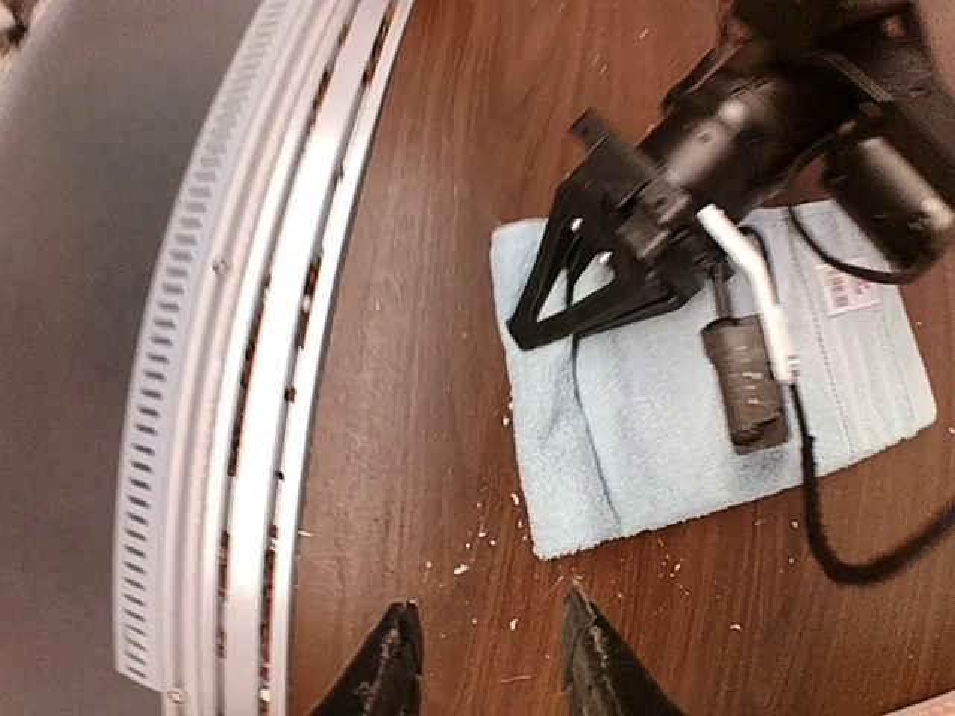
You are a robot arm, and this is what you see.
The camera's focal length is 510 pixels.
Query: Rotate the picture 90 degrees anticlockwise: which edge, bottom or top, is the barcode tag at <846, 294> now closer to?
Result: Top.
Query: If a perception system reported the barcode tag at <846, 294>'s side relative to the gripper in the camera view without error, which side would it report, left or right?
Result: Right.
